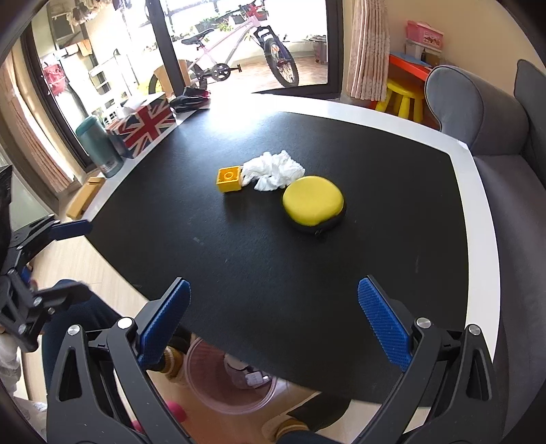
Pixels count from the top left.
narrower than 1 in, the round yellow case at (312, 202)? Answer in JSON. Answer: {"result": false}
